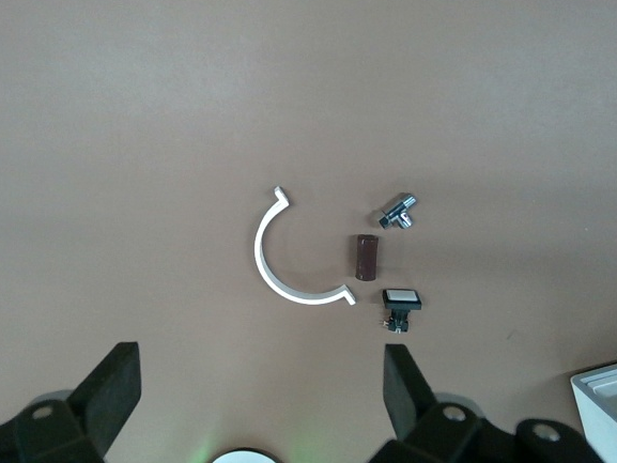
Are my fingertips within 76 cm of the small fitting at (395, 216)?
yes
